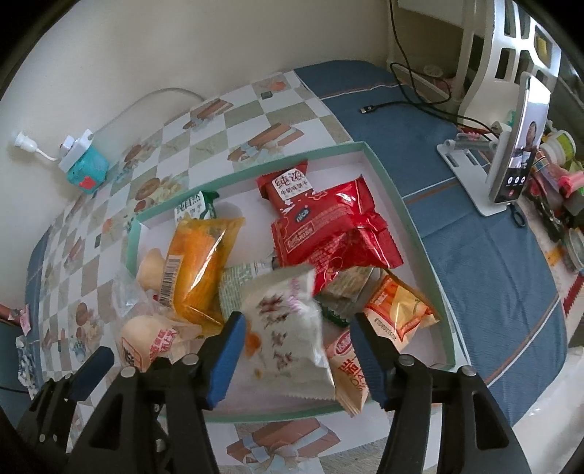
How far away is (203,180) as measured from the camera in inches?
10.39

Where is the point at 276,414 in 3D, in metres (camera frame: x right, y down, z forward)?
(-0.016, 0.126, 0.147)

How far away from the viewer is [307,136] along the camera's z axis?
0.26 meters

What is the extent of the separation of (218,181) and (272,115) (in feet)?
0.52

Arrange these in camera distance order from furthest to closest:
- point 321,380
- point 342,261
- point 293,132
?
point 293,132 > point 342,261 > point 321,380

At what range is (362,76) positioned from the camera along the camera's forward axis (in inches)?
12.38

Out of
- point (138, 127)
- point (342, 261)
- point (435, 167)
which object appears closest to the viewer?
point (342, 261)

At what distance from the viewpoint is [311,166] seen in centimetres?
22.9

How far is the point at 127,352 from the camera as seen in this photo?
0.11 m

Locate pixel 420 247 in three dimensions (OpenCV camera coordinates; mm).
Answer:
(101, -8, 163)

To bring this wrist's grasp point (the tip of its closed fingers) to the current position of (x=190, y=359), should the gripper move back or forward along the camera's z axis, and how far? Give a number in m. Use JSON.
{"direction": "back", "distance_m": 0.054}

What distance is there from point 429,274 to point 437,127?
244 mm

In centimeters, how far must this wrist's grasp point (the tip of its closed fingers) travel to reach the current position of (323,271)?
3.3

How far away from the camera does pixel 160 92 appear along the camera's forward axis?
301mm

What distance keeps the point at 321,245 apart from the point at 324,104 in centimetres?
27.3

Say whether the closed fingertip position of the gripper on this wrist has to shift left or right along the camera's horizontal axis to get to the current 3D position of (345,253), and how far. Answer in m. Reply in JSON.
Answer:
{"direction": "right", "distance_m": 0.030}

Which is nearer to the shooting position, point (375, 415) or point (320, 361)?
point (320, 361)

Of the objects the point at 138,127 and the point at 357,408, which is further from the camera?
the point at 138,127

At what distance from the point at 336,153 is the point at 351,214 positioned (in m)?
0.11

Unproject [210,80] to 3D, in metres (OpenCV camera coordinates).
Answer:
(-0.175, -0.362, 0.329)

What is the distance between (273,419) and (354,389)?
0.213 feet

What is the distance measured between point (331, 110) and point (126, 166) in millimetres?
405

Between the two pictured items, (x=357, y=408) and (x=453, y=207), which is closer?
(x=357, y=408)

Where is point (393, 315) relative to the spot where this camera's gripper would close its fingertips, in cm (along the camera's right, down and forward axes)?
(6.3, 0.2, 0.5)

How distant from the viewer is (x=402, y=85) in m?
0.29

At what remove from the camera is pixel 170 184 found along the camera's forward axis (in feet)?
0.91

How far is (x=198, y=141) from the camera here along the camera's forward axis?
0.30 meters
